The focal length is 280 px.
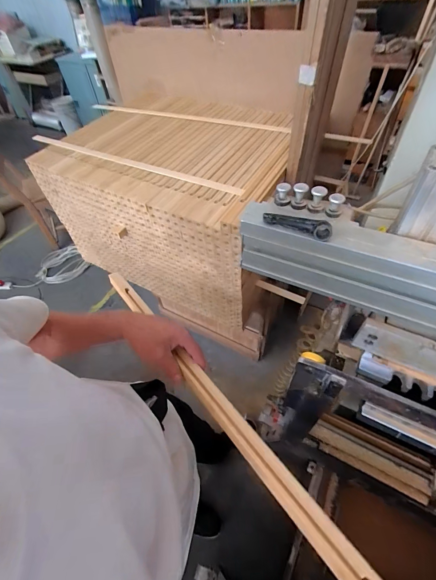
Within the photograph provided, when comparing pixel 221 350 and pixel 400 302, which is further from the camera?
pixel 221 350

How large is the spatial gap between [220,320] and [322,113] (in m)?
0.708

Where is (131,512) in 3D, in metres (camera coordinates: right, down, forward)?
(-0.079, 0.202, 0.258)

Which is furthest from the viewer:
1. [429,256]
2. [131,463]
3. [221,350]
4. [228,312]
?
[221,350]

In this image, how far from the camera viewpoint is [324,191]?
15.11 inches

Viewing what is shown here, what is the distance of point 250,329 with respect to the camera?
4.373 ft

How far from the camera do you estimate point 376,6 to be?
6.180 ft

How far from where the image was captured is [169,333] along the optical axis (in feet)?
1.443

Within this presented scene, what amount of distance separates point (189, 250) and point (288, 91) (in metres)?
0.916

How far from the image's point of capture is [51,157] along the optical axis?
934 millimetres

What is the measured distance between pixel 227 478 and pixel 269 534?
0.250 meters

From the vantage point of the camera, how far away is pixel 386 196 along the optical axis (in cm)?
43.6

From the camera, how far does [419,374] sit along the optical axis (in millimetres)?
465

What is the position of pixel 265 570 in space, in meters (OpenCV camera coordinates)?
(0.173, 1.018, 1.042)

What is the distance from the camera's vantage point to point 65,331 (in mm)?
426

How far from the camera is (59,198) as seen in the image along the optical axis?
101.4cm

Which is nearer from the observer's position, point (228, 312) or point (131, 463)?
point (131, 463)

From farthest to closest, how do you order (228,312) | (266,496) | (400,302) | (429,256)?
(266,496) → (228,312) → (400,302) → (429,256)

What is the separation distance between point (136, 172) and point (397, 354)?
0.793 meters

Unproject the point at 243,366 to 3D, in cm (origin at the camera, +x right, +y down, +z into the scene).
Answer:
(14.9, 44.3, 166.0)

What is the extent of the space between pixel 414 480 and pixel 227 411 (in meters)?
0.747

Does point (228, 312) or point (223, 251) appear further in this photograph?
point (228, 312)

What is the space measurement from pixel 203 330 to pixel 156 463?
1290 millimetres
